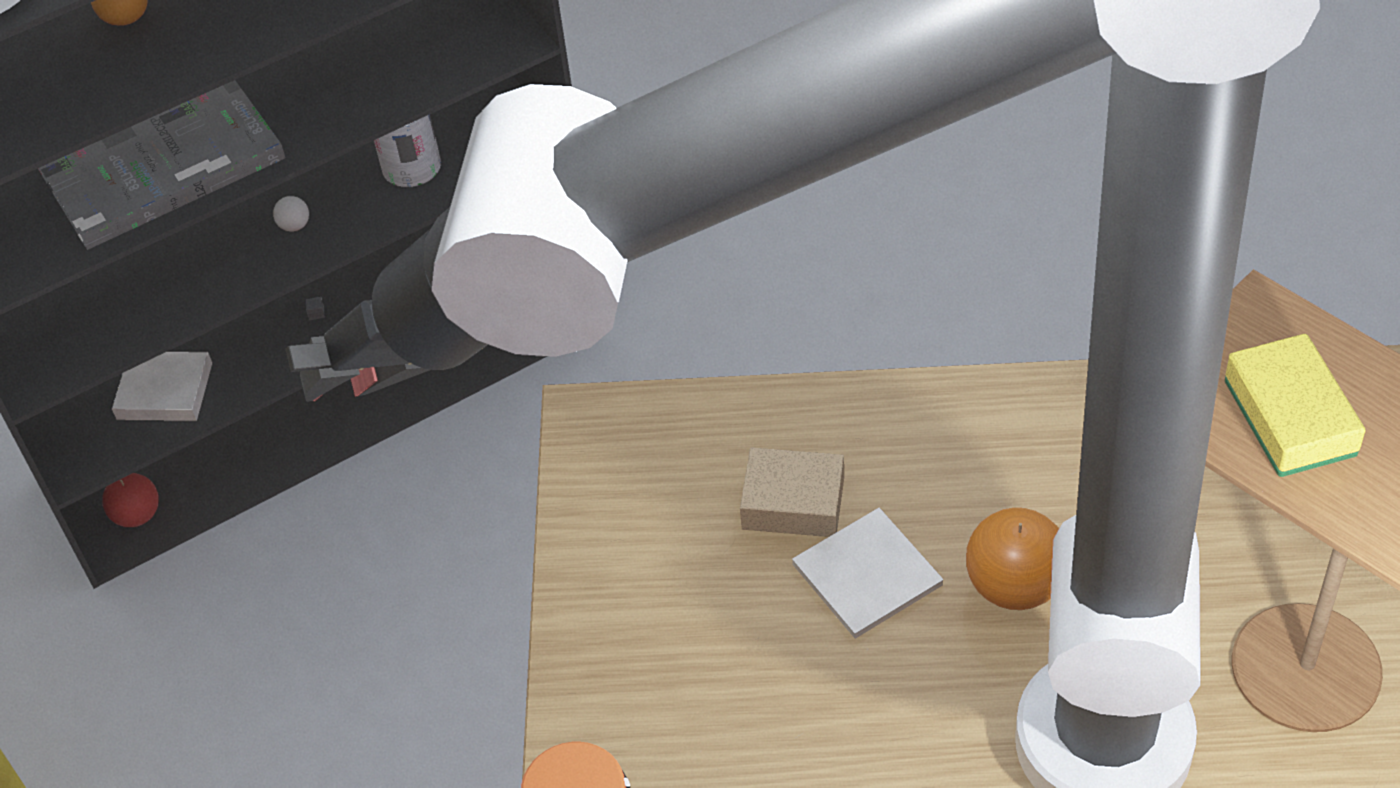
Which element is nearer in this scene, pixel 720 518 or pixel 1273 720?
pixel 1273 720

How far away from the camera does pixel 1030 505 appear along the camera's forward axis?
174.2cm

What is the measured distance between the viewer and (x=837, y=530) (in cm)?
173.9

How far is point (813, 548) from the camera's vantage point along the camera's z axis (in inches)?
67.70

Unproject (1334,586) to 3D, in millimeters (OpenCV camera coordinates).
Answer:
(456, 138, 1529)

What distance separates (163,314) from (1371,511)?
1595mm

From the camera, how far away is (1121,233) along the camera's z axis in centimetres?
112.7

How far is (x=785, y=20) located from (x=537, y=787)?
2.040 metres

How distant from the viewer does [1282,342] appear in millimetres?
1430

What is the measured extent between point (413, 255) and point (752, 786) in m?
0.579

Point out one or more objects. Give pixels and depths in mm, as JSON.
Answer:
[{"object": "box", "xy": [792, 492], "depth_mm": 1727}]

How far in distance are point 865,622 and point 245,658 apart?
120.1cm

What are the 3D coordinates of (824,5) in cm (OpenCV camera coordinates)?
(19.4, -60.6, 331.8)

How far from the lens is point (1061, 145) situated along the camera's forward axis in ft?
10.154

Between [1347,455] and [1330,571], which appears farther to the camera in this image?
[1330,571]

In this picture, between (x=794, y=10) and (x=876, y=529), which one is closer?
(x=876, y=529)

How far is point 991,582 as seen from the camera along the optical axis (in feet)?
5.375

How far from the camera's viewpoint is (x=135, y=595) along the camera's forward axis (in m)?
2.712
